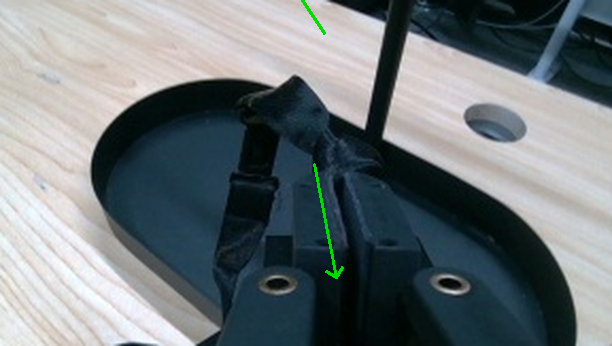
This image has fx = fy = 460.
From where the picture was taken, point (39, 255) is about twenty-six centimetres away.
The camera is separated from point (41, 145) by thirty-three centimetres.
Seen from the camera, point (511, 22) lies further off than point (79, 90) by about one hundred thirty-nine centimetres.
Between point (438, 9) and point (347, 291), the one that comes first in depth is point (347, 291).
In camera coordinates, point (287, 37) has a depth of forty-five centimetres.
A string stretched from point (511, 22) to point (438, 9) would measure twenty-seven centimetres.
